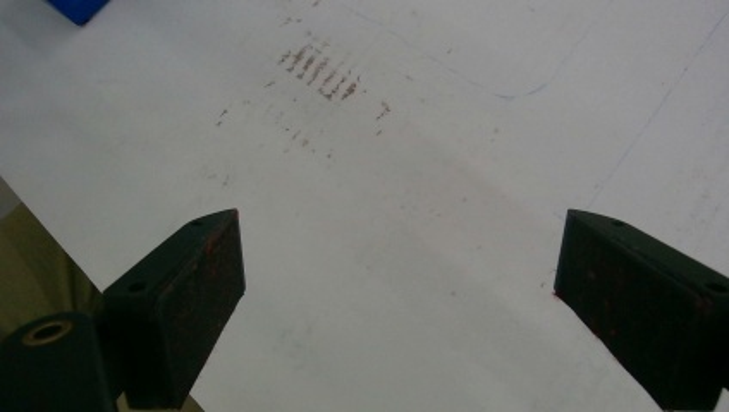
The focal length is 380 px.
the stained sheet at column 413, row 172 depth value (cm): 32
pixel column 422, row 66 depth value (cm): 35
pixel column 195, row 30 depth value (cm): 39
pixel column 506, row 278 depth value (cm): 29
